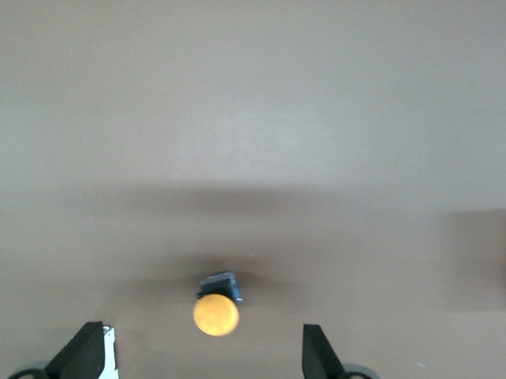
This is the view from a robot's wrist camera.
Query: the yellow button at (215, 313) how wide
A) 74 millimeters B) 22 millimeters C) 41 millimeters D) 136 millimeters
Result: C) 41 millimeters
